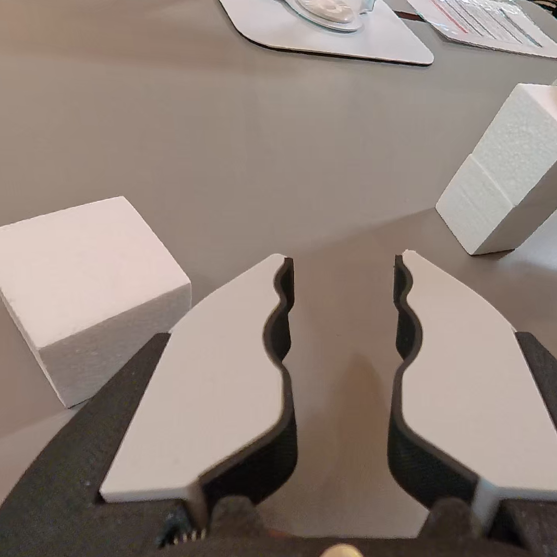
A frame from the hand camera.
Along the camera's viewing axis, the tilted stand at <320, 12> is 16.9 inches out.
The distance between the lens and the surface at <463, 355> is 3.2 inches.
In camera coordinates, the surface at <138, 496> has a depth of 2.6 inches.
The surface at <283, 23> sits 16.2 inches from the camera.
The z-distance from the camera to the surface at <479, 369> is 3.0 inches.
